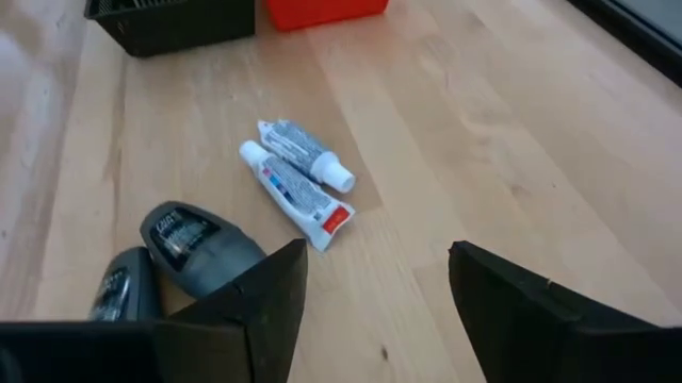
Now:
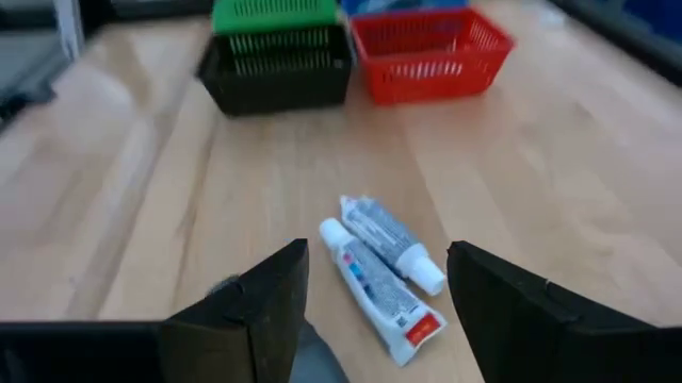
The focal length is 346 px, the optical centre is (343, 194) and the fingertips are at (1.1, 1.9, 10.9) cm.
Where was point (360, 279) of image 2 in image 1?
[280, 187]
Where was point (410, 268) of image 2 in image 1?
[323, 173]
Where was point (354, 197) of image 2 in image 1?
[271, 121]
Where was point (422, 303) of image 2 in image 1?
[334, 200]
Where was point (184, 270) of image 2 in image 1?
[119, 206]
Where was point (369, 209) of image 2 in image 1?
[284, 129]
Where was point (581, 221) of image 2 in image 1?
[469, 119]
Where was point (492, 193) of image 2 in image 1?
[396, 103]
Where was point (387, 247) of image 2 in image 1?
[301, 158]
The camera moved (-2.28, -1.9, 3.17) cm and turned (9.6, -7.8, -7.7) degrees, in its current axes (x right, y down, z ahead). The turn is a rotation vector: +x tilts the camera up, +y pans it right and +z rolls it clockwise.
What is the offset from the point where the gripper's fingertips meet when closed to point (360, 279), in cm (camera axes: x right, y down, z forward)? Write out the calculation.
In image 1: (280, 187)
Lens distortion: small
Without the rotation = (280, 187) rotated by (-9.6, 7.8, 7.7) degrees = (325, 240)
Disparity in y = 240 − 279 = -39 px
Pixels from centre = 240 − 194 = 46 px
Depth = (focal length × move down − pixels from centre × move ahead) ÷ disparity = (346 × (-1.9) − 46 × 3.17) ÷ (-39) = (-657.4 − 145.82) ÷ (-39) = -803.22 ÷ (-39) = 20.6 cm
Right of the camera = (x − centre x) × depth ÷ focal length = (360 − 343) × 20.6 ÷ 346 = 1.0 cm
Down from the camera = (y − centre y) × depth ÷ focal length = (279 − 194) × 20.6 ÷ 346 = 5.1 cm
From the fingertips = (right, down, depth) − fingertips = (1.0, 5.1, 20.6) − (1.1, 1.9, 10.9) = (-0.1, 3.2, 9.7) cm
Between the fingers? no
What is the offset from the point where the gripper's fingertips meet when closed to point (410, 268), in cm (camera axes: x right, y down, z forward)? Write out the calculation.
In image 1: (323, 173)
Lens distortion: small
Without the rotation = (323, 173) rotated by (-9.6, 7.8, 7.7) degrees = (369, 232)
Disparity in x = 369 − 410 = -41 px
Pixels from centre = 369 − 343 = 26 px
Depth = (focal length × move right − pixels from centre × move ahead) ÷ disparity = (346 × (-2.28) − 26 × 3.17) ÷ (-41) = (-788.88 − 82.42) ÷ (-41) = -871.3 ÷ (-41) = 21.3 cm
Right of the camera = (x − centre x) × depth ÷ focal length = (410 − 343) × 21.3 ÷ 346 = 4.1 cm
Down from the camera = (y − centre y) × depth ÷ focal length = (268 − 194) × 21.3 ÷ 346 = 4.6 cm
From the fingertips = (right, down, depth) − fingertips = (4.1, 4.6, 21.3) − (1.1, 1.9, 10.9) = (3.0, 2.7, 10.4) cm
Between the fingers? no
